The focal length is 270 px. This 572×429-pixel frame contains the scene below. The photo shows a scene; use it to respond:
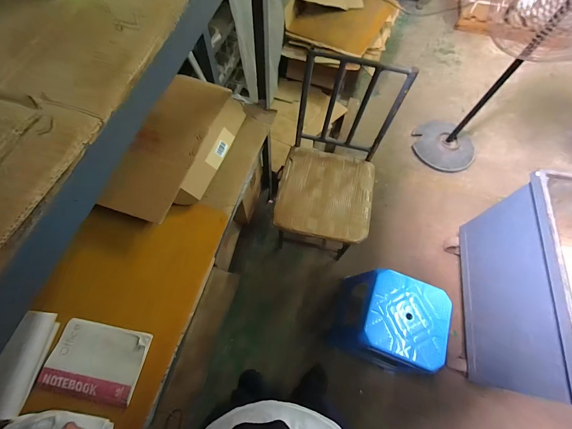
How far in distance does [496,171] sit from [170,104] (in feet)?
6.036

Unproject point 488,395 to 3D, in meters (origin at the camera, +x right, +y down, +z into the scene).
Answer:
(0.878, 0.785, 1.156)

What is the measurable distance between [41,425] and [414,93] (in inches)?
98.03

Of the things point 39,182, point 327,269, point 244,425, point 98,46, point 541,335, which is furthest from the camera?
point 327,269

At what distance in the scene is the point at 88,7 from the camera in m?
0.321

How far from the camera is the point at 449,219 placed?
1473 mm

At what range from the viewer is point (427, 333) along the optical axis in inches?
36.32

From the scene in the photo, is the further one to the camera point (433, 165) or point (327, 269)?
point (433, 165)

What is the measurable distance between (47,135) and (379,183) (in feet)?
5.414

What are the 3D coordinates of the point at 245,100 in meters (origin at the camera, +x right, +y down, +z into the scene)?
(-0.151, -0.424, 0.989)

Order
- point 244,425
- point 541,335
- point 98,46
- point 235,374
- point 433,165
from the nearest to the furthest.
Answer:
point 98,46, point 244,425, point 541,335, point 235,374, point 433,165

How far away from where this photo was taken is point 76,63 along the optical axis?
0.924 ft

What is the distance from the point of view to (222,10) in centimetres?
101.4

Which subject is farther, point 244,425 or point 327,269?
point 327,269

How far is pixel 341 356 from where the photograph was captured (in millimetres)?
1315

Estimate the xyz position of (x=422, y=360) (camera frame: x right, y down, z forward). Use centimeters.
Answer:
(45.4, 48.7, 88.6)

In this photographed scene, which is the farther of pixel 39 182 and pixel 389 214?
pixel 389 214

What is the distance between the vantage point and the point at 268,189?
1.424 m

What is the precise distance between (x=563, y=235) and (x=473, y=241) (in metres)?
0.466

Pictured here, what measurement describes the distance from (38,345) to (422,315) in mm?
1099

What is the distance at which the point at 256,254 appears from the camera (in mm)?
1380

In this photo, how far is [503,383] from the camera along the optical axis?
0.939 metres

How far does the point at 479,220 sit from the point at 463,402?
823 millimetres
